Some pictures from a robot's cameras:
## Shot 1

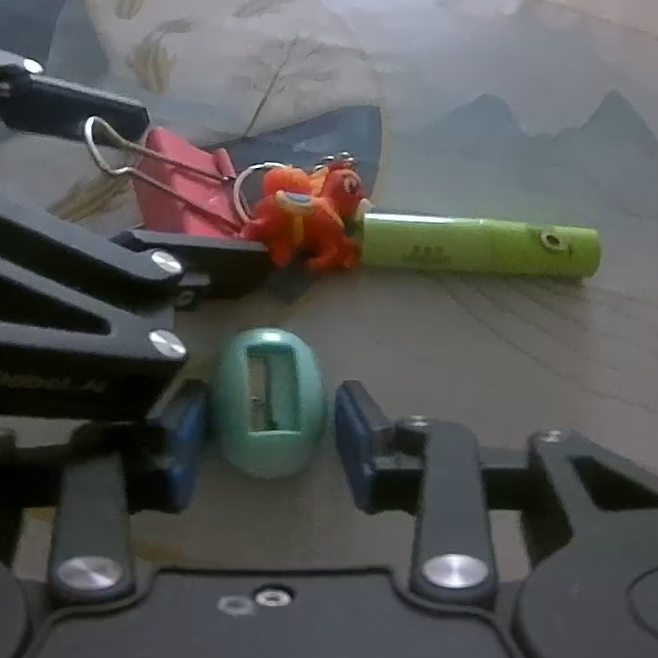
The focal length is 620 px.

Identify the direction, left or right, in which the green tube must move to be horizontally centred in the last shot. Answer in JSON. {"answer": "left"}
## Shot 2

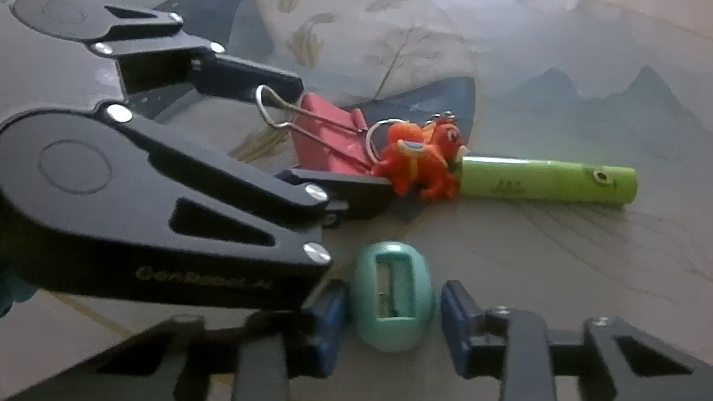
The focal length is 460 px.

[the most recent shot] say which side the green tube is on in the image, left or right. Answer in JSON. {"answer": "right"}
